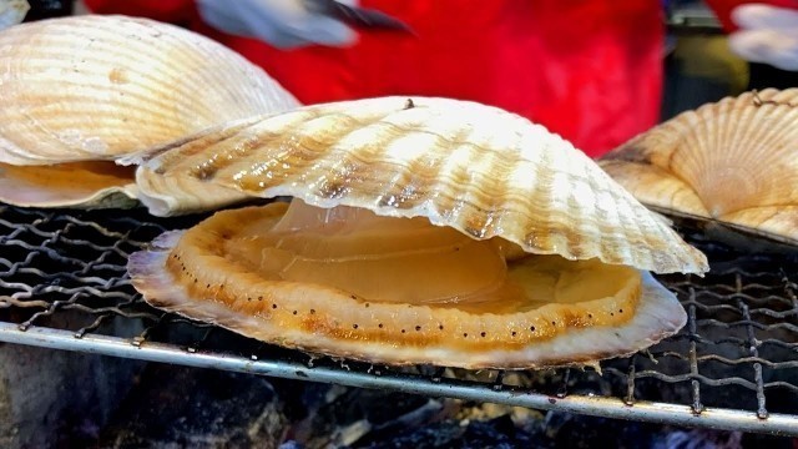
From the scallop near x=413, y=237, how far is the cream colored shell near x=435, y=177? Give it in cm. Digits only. 3.6
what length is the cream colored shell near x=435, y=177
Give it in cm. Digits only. 11.9
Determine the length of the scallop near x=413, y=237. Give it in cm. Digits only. 12.1
